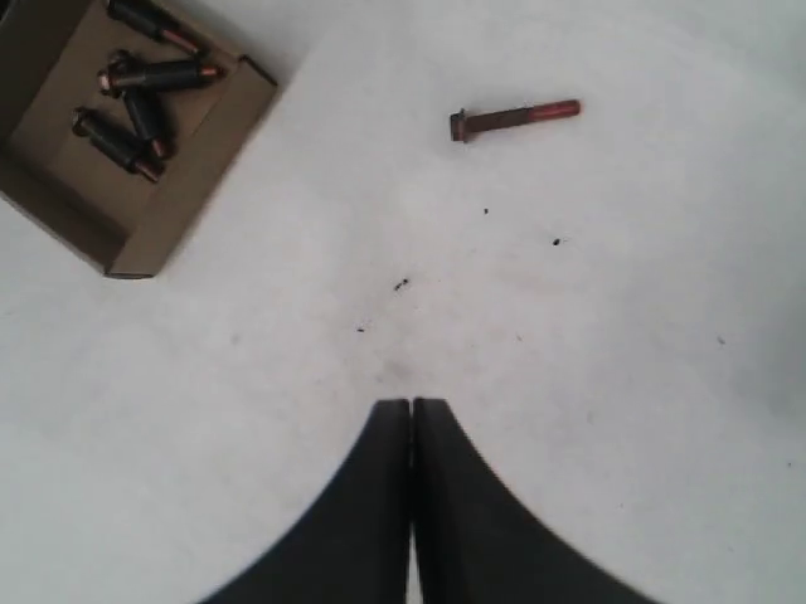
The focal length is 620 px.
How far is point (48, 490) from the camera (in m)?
0.441
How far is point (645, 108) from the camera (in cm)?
37.1
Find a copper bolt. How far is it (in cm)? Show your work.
Pixel: (466, 126)
Opposite edges: (451, 127), (577, 115)
Size in the image = sqrt((577 - 451)^2 + (127 - 115)^2) = 127 px
Physical size ≈ 7.6 cm
Depth = focal length * physical size / size in the image = 620 * 7.6 / 127 = 37.1 cm
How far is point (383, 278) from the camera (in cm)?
40.0
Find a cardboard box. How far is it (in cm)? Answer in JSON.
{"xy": [121, 220], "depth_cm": 43.1}
